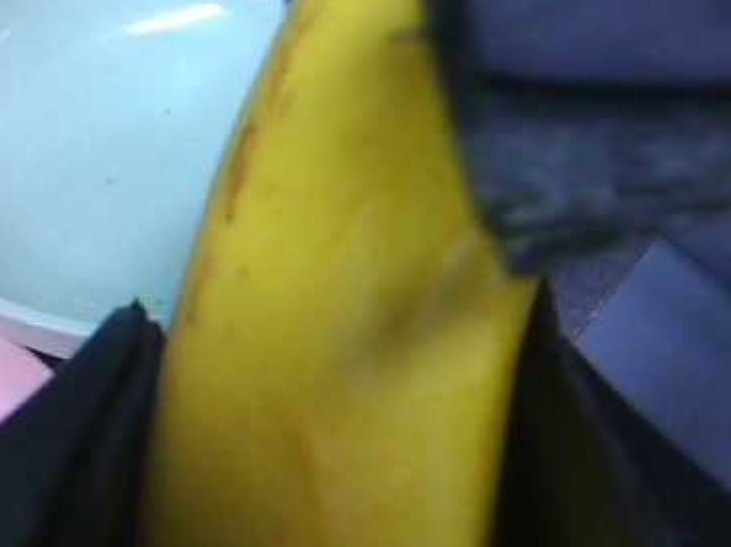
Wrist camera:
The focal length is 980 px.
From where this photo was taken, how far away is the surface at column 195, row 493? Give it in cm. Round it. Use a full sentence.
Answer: Along the camera's viewing axis, the surface at column 195, row 493 is 10cm out.
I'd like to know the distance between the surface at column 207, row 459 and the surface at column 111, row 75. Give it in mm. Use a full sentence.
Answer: The surface at column 207, row 459 and the surface at column 111, row 75 are 257mm apart.
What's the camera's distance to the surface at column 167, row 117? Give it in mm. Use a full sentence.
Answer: Seen from the camera, the surface at column 167, row 117 lies at a depth of 330mm.
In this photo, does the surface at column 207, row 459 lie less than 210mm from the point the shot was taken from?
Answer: Yes
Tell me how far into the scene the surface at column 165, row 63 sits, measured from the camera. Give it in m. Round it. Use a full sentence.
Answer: The depth of the surface at column 165, row 63 is 0.34m.
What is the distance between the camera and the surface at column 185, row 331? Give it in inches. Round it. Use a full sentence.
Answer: Along the camera's viewing axis, the surface at column 185, row 331 is 4in out.
